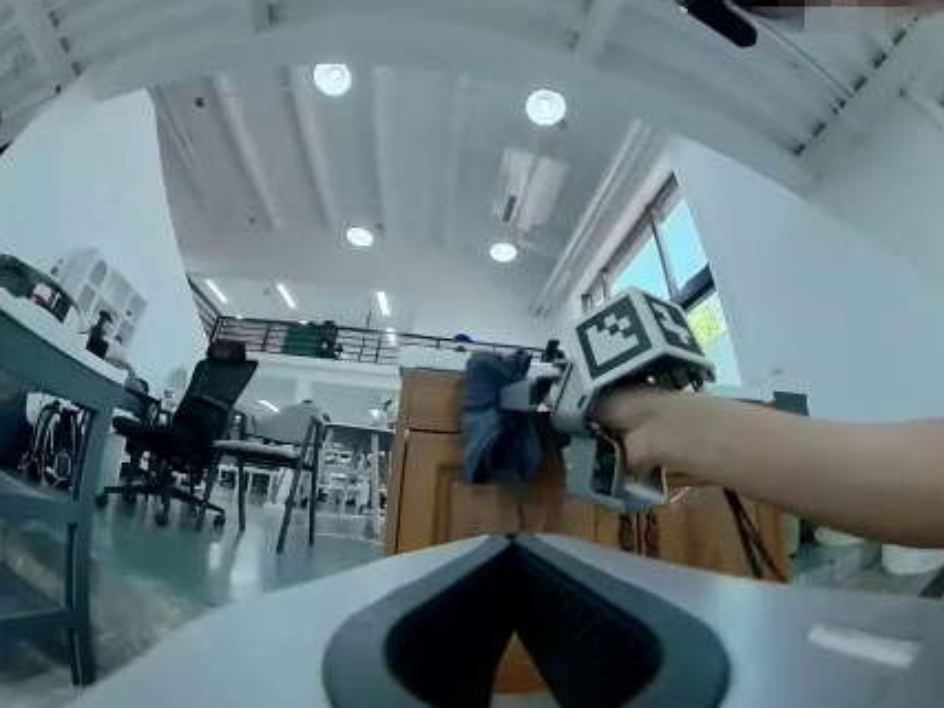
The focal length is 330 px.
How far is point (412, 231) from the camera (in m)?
7.120
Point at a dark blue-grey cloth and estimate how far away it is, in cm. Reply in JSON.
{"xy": [505, 450], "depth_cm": 34.5}
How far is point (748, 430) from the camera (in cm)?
18.4
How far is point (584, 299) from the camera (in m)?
6.885
